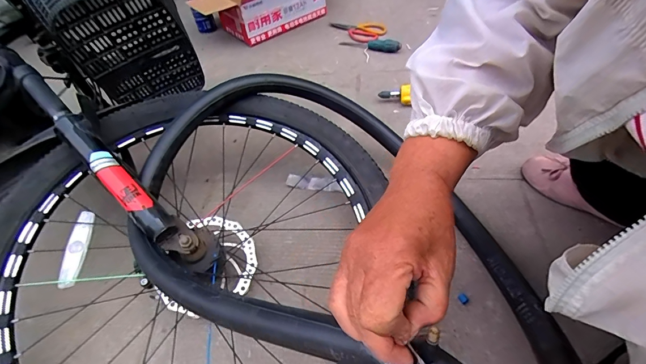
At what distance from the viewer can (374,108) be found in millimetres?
812

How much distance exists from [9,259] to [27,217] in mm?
61

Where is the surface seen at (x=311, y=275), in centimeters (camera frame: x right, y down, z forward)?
(-1.7, 14.7, 53.7)

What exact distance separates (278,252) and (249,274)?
71mm

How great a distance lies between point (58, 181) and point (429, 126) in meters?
0.550

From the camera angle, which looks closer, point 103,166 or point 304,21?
point 103,166

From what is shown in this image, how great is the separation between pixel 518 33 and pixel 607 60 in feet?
0.228

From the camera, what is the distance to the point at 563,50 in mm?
248

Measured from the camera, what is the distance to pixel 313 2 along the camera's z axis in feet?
3.626

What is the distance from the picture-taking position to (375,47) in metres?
0.979

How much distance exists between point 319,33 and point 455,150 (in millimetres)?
940

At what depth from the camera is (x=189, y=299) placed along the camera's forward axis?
36.9 centimetres

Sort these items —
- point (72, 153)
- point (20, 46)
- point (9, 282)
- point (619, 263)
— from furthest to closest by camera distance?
point (20, 46) → point (72, 153) → point (9, 282) → point (619, 263)

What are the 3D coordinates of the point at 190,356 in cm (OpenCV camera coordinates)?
(-18.5, 24.4, 47.8)

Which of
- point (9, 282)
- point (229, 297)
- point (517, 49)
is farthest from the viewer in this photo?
point (9, 282)

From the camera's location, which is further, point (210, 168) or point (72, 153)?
point (210, 168)

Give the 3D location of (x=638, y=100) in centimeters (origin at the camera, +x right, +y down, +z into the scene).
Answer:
(19.6, -5.1, 21.3)

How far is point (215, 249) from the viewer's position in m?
0.475

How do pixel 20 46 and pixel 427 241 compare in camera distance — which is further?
pixel 20 46

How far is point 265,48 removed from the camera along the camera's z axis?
1044 millimetres

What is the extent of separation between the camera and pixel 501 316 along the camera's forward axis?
1.558 ft

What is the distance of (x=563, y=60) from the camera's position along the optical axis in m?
0.250

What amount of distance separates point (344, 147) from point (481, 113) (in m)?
0.302
